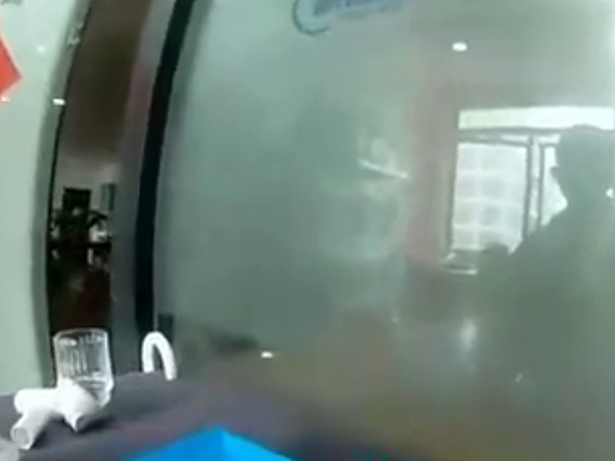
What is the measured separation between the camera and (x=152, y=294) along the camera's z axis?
73.1cm

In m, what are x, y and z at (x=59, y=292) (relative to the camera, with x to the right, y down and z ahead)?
(-0.938, 0.192, 1.393)

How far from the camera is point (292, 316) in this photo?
53.5 centimetres

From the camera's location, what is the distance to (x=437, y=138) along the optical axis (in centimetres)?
41.5

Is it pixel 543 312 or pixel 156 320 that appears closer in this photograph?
pixel 543 312

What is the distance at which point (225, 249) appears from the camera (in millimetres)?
622

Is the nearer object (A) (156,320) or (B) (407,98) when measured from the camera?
(B) (407,98)

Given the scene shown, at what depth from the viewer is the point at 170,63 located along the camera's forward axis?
728 millimetres

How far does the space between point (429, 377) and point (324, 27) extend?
1.472 feet

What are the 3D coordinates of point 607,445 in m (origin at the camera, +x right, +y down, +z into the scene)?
(0.265, 0.198, 0.284)

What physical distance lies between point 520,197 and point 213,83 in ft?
1.694

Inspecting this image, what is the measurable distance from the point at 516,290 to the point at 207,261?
0.455 meters

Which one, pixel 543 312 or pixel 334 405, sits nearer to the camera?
pixel 543 312

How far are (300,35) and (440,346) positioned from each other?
17.26 inches

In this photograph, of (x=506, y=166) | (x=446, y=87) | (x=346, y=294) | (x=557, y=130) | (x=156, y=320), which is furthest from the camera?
(x=156, y=320)

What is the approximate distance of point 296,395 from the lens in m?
0.532

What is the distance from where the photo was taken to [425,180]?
1.384 feet

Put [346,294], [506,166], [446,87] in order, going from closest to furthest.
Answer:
[506,166]
[446,87]
[346,294]

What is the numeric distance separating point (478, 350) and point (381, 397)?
130 millimetres

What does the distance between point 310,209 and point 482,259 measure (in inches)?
8.58

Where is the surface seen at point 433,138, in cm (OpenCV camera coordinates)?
(12.5, -9.6, 41.8)

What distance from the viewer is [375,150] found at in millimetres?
463

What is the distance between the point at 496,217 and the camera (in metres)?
0.373
